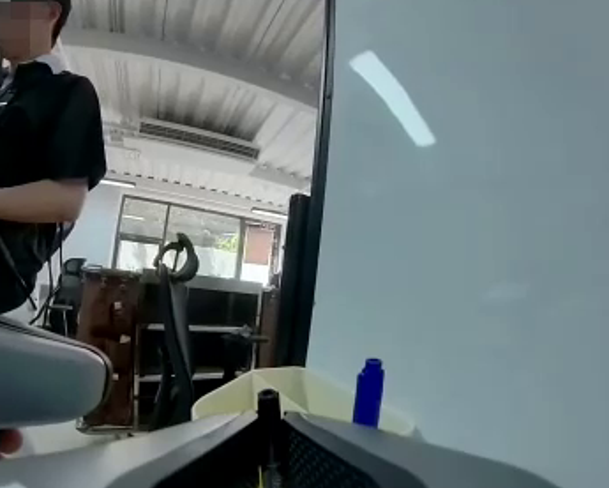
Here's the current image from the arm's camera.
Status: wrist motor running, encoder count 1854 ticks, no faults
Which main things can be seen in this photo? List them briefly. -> Person, whiteboard, blue marker, pale yellow container, windows, shelves
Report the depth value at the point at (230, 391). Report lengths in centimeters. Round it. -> Approx. 18 centimeters.
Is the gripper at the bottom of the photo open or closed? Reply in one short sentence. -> The gripper looks closed, with its jaws meeting near the middle.
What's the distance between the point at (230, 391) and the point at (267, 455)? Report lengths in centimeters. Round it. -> Approx. 11 centimeters.
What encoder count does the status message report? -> 1854 ticks
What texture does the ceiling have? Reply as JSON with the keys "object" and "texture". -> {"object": "ceiling", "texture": "corrugated"}
